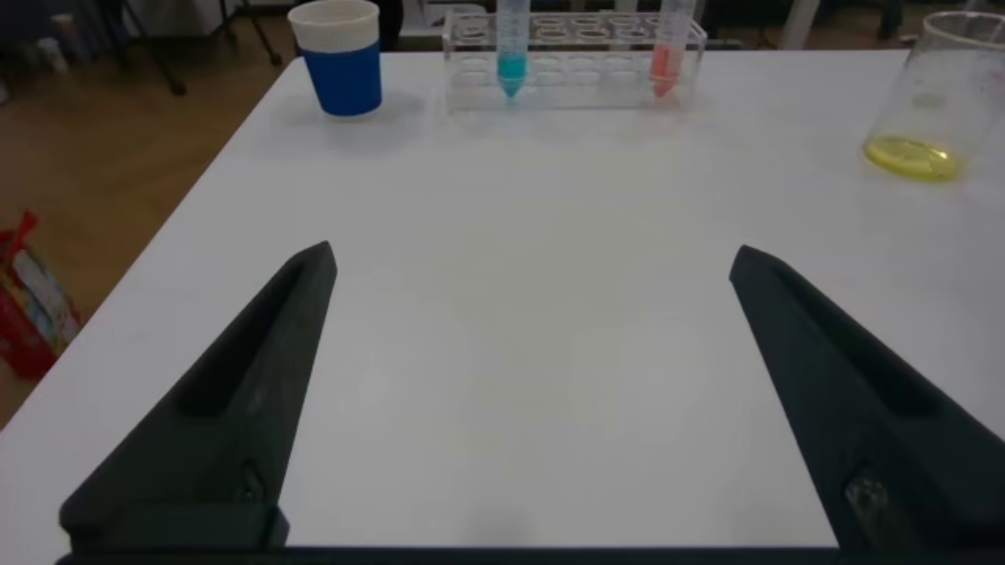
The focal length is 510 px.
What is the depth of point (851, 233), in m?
0.363
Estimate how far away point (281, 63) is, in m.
2.525
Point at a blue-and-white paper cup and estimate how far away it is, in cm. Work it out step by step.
Position in the image: (336, 30)
Endpoints: (304, 59), (378, 57)
Size in pixels = √((378 - 304)² + (59 - 57)²) = 74 px
Actual size ≈ 6.3 cm
Depth = focal length × actual size / size in pixels = 510 × 6.3 / 74 = 43.4 cm
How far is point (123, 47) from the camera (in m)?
2.530
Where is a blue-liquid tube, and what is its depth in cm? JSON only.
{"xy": [511, 63], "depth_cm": 46.8}
